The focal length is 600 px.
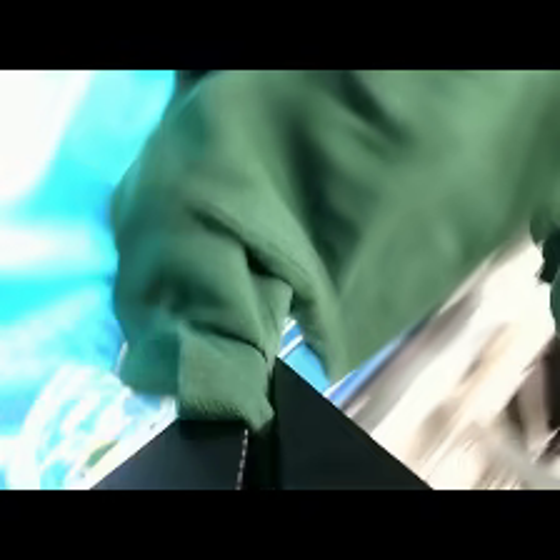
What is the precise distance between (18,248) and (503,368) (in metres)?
0.548

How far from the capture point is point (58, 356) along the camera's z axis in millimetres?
315

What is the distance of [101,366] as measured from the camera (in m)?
0.333

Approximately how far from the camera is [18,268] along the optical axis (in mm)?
292

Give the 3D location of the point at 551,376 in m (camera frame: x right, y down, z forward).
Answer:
(0.337, 0.101, 0.696)

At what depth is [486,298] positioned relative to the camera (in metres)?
0.626

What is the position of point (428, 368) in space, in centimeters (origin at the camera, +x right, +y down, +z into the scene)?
(16.2, 7.7, 57.8)

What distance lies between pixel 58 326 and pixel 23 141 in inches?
3.70

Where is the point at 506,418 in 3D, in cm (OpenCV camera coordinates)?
(27.3, 14.5, 66.9)

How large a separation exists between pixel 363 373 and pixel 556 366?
299mm

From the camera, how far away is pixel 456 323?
1.963 feet

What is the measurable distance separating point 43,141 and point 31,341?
0.327ft

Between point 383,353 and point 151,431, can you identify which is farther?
point 383,353

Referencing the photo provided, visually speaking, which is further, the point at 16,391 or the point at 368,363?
the point at 368,363

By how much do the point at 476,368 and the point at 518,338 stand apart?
0.273 ft

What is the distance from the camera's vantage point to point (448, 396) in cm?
61.4

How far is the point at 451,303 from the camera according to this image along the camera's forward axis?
58.5cm

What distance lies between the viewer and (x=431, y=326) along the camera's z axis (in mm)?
573

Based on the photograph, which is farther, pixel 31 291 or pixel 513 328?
pixel 513 328

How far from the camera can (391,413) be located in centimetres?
55.0

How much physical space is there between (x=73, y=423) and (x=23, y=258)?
97 millimetres
